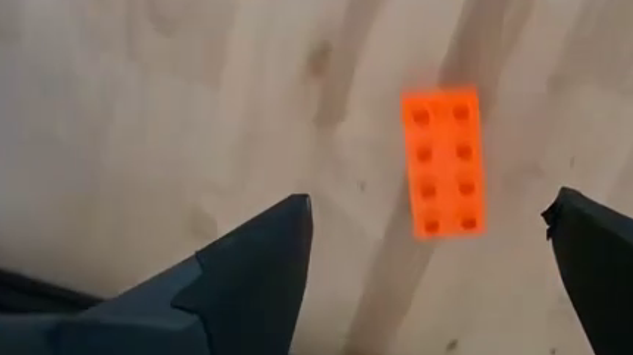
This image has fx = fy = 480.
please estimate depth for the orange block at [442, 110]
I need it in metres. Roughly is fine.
0.21 m
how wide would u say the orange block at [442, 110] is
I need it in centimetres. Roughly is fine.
3 cm
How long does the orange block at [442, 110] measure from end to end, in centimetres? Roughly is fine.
7 cm
